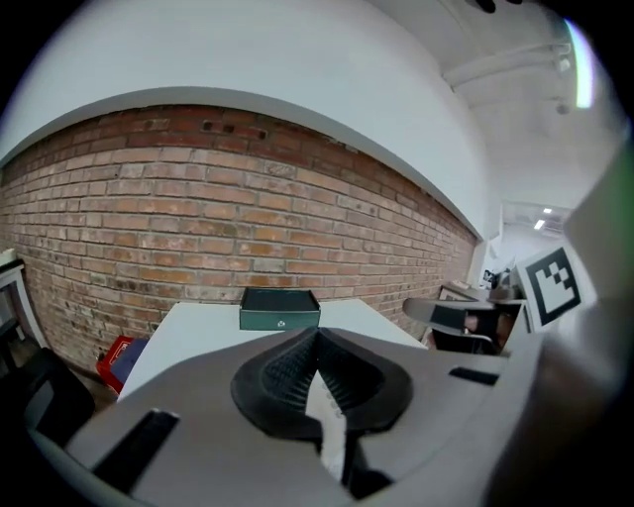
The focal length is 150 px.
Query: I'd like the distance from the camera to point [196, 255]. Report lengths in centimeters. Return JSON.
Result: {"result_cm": 43.4}
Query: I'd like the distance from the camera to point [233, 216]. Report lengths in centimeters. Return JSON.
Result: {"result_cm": 46.1}
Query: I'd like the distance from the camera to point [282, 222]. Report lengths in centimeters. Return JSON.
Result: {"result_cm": 53.3}
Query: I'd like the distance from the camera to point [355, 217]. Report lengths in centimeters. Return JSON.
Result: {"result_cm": 65.9}
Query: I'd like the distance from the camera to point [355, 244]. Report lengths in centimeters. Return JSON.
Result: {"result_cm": 68.8}
